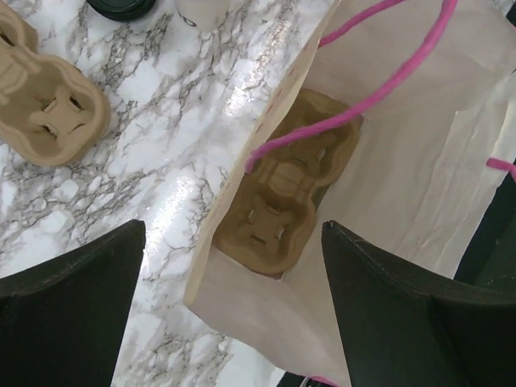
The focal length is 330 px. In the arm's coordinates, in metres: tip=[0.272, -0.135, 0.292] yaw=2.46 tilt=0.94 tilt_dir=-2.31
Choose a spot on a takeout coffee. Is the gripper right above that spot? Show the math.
Takeout coffee: pixel (200, 5)
Where the gripper would land: (226, 215)
Offset right in the image ≈ -0.028 m
Offset up in the image ≈ 0.220 m
Image right, in the arm's axes = (cos(yaw), sin(yaw)) = (cos(2.46), sin(2.46)) = (-0.777, 0.630)
Image up, in the arm's axes = (-sin(yaw), cos(yaw)) = (-0.630, -0.777)
Move = offset right · image right + offset up · image up = -0.028 · (-0.777, 0.630) + 0.220 · (-0.630, -0.777) = (-0.117, -0.189) m
Goal = tip + move = (0.272, -0.135) + (-0.117, -0.189) = (0.155, -0.324) m
Distance to move = √((-0.117)² + (-0.189)²) = 0.222 m
Lined up (within 0.02 m)? 0.222 ≥ 0.02, so no
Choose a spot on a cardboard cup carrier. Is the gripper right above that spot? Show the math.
Cardboard cup carrier: pixel (286, 191)
Where the gripper would land: (226, 215)
Offset right in the image ≈ 0.068 m
Offset up in the image ≈ 0.028 m
Image right, in the arm's axes = (cos(yaw), sin(yaw)) = (cos(2.46), sin(2.46)) = (-0.777, 0.630)
Image up, in the arm's axes = (-sin(yaw), cos(yaw)) = (-0.630, -0.777)
Move = offset right · image right + offset up · image up = 0.068 · (-0.777, 0.630) + 0.028 · (-0.630, -0.777) = (-0.070, 0.021) m
Goal = tip + move = (0.272, -0.135) + (-0.070, 0.021) = (0.202, -0.114) m
Distance to move = √((-0.070)² + 0.021²) = 0.073 m
Lined up (within 0.02 m)? 0.073 ≥ 0.02, so no
